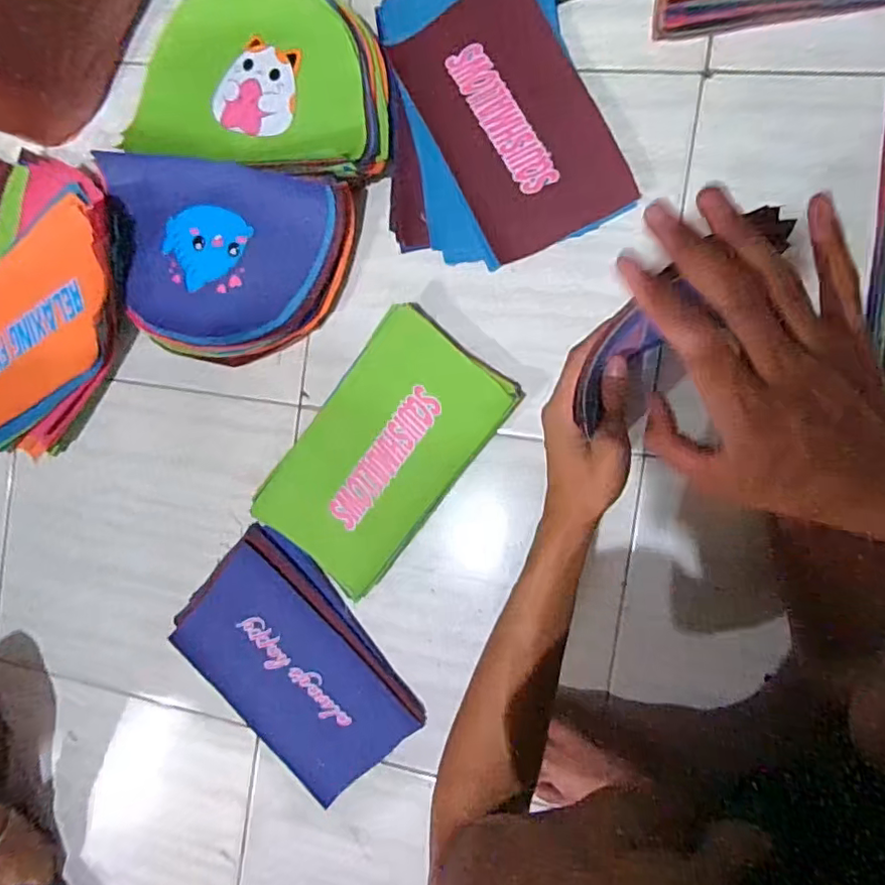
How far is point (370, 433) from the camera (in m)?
0.631
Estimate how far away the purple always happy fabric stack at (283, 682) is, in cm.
68.9
